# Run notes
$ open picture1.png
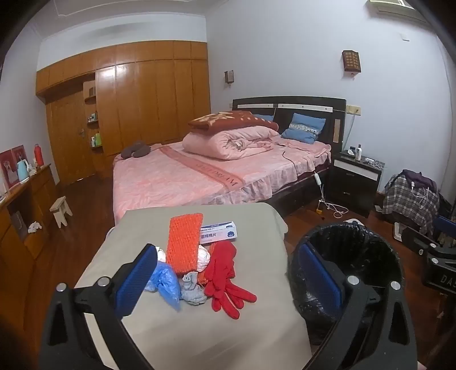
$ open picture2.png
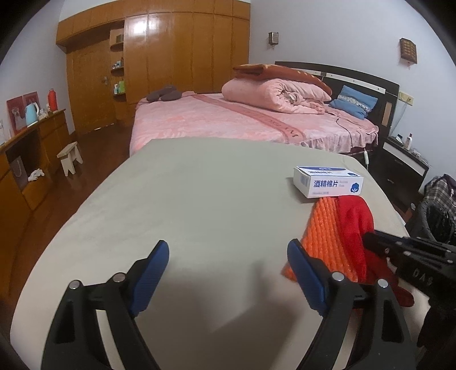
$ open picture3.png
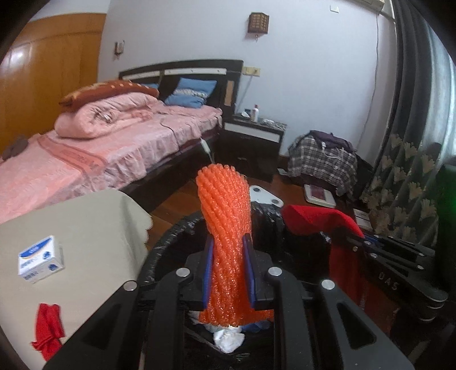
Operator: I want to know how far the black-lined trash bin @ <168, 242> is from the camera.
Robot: 23.4 centimetres
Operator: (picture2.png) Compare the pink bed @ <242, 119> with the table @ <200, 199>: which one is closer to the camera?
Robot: the table
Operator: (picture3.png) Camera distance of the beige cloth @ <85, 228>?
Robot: 24.7 centimetres
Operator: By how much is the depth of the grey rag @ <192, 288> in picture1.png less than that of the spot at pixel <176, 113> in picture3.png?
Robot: 102.7 centimetres
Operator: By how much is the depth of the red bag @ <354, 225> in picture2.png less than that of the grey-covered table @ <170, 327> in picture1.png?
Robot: 8.9 centimetres
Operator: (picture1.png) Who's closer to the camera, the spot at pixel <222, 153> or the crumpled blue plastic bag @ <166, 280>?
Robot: the crumpled blue plastic bag @ <166, 280>
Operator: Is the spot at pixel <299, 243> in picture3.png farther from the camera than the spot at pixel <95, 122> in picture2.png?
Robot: no
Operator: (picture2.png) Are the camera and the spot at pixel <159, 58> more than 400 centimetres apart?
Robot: no
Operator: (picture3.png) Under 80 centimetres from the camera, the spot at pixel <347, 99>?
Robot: no
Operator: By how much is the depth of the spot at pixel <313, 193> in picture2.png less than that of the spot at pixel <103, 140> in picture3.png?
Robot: 54.3 centimetres
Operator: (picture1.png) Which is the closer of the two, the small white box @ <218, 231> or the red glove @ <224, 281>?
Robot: the red glove
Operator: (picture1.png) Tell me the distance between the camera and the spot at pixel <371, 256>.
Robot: 38.1 centimetres
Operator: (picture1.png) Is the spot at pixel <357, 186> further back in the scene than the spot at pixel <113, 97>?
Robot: no
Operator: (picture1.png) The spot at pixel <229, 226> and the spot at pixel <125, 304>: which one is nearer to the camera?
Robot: the spot at pixel <125, 304>
